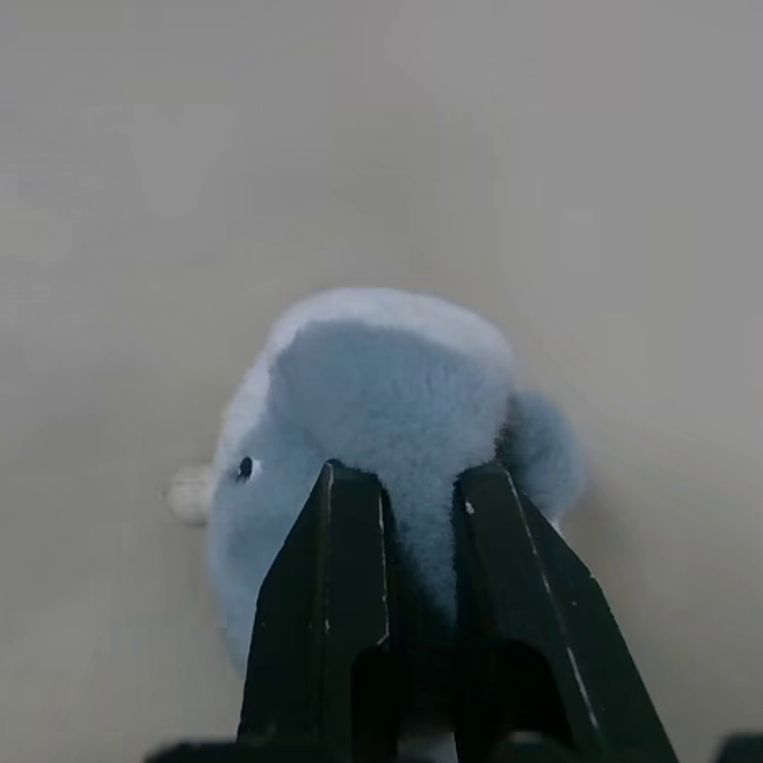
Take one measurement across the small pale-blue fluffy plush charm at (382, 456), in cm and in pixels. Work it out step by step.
True size ≈ 5.7 cm
Opposite edges: (211, 500), (559, 412)
Apparent size = sqrt((559 - 211)^2 + (500 - 412)^2) = 359 px
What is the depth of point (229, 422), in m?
0.11
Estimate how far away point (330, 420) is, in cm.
8.8
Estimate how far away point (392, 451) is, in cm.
8.3
